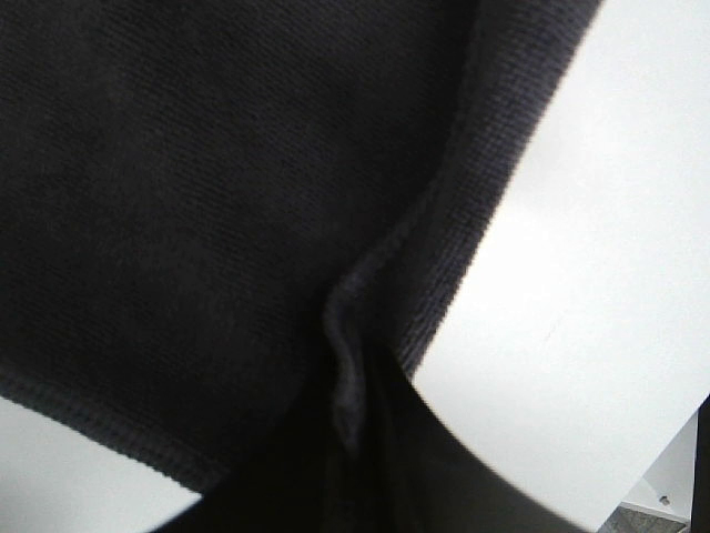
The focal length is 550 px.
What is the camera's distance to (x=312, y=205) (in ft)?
0.409

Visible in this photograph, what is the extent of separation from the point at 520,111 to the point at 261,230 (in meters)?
0.061

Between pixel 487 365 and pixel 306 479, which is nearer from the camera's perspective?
pixel 306 479

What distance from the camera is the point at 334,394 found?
0.094 m

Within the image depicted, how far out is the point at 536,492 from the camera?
21.9cm

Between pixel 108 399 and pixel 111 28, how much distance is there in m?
0.077

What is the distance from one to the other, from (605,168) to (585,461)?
0.121 meters

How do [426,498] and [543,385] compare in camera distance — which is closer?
[426,498]

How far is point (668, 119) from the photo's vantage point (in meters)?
0.162

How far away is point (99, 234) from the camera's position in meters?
0.122

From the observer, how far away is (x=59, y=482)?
0.167 metres

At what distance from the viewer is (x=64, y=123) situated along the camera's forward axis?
11.8 centimetres

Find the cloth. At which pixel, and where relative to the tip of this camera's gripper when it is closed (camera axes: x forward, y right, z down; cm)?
(199,189), offset (0.1, -3.4, -4.3)

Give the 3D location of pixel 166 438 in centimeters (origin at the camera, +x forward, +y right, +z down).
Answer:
(11.5, -3.9, 4.1)

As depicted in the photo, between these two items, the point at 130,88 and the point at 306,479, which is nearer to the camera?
the point at 306,479

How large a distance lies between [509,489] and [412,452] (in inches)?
0.56

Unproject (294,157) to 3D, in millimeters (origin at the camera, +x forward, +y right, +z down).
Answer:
(123, -13, -19)

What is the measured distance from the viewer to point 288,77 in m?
0.119
